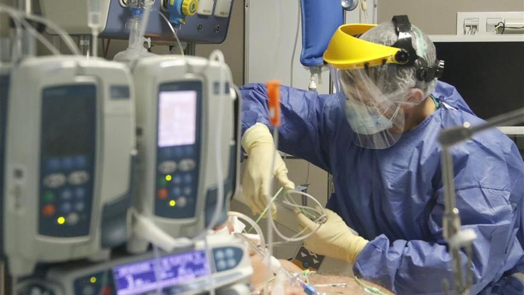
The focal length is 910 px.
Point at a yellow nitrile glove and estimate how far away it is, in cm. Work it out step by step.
Position in the image: (261, 168)
Endpoints: (258, 123), (263, 210)
Size in the image = √((263 − 258)² + (210 − 123)²) = 87 px
Physical size ≈ 18.2 cm
Distance = focal length × physical size / size in the image = 910 × 18.2 / 87 = 190.4 cm
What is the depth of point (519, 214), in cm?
197.3
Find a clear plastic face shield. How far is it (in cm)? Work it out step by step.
Position in the image: (376, 81)
Endpoints: (373, 25), (381, 148)
Size in the image = √((381 − 373)² + (148 − 25)²) = 123 px
Physical size ≈ 25.4 cm
Distance = focal length × physical size / size in the image = 910 × 25.4 / 123 = 187.9 cm
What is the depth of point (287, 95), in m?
2.140
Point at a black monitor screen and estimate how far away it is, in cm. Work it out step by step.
Position in the image: (68, 120)
Endpoints: (64, 155), (73, 85)
Size in the image = √((73 − 64)² + (155 − 85)²) = 71 px
Physical size ≈ 9.2 cm
Distance = focal length × physical size / size in the image = 910 × 9.2 / 71 = 117.9 cm
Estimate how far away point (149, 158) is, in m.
1.262
